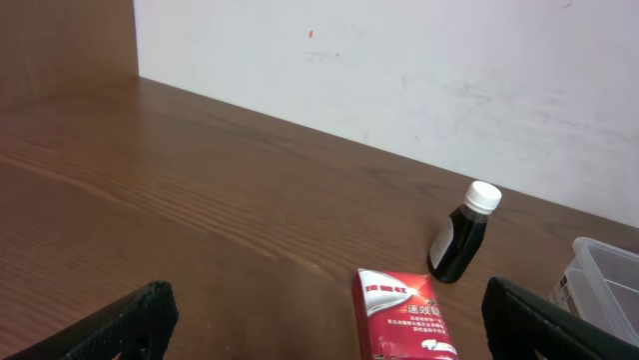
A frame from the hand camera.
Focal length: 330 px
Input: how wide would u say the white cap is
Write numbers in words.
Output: three centimetres
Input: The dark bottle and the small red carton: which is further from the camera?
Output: the dark bottle
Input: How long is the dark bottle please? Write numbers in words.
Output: eleven centimetres
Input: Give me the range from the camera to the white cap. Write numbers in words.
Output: thirty-one centimetres
